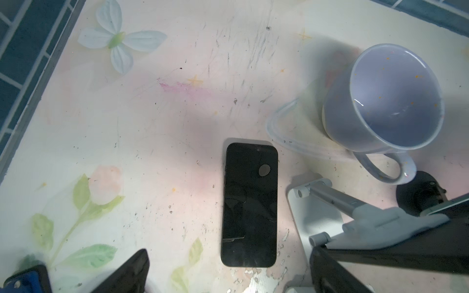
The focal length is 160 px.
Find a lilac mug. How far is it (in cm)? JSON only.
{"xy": [386, 101], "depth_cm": 23.1}
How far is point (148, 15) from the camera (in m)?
0.252
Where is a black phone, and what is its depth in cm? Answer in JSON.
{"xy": [249, 203], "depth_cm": 22.0}
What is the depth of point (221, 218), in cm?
21.9
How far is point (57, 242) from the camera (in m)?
0.195
